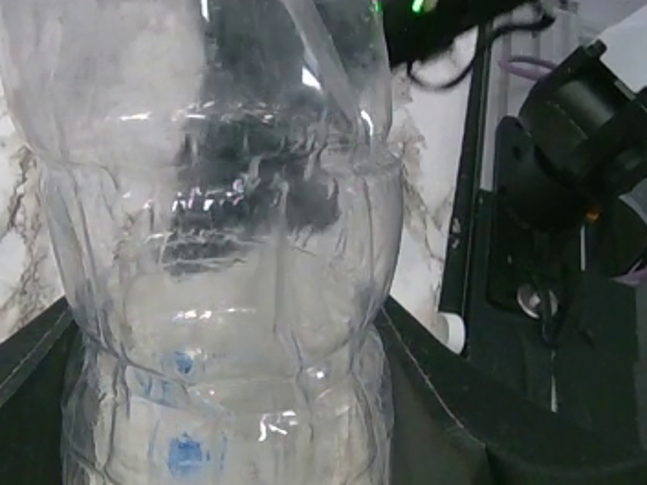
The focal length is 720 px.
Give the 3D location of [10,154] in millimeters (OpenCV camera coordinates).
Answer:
(-233, -65, 515)

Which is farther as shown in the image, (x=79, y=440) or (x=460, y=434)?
(x=79, y=440)

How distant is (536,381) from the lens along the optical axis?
50.7 centimetres

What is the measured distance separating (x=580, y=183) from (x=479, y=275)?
100 millimetres

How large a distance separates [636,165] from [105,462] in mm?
442

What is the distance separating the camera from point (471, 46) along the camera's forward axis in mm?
712

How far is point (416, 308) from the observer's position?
1.712ft

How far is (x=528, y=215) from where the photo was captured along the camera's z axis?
568mm

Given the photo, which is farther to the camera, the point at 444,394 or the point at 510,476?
the point at 444,394

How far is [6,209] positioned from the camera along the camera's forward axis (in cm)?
48.8

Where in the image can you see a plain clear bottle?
[204, 134]

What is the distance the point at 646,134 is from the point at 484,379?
0.424 m

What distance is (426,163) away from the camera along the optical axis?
23.88 inches

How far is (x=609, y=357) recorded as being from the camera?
531mm

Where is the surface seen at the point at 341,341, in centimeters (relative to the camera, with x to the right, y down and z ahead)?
(0.3, 1.6, 11.6)

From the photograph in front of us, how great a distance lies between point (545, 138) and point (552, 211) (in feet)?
0.246

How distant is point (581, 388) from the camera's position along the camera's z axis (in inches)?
20.10

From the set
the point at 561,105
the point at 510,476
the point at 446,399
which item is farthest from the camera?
the point at 561,105
